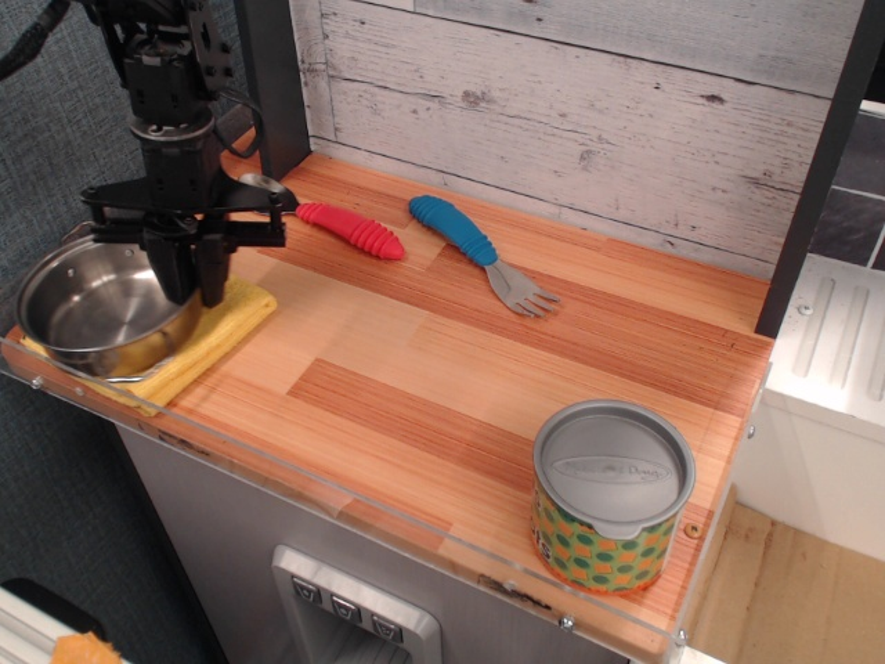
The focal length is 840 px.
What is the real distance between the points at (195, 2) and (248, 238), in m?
0.127
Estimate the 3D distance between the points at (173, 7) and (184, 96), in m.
0.047
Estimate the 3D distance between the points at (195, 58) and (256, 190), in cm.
8.3
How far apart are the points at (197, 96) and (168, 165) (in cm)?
3.7
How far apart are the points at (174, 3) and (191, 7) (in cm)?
1.2
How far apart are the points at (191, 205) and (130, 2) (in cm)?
11.8
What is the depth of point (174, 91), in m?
0.388
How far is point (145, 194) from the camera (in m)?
0.436
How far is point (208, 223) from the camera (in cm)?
45.2
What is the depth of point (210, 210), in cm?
43.2
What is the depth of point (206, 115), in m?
0.411
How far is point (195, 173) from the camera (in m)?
0.417
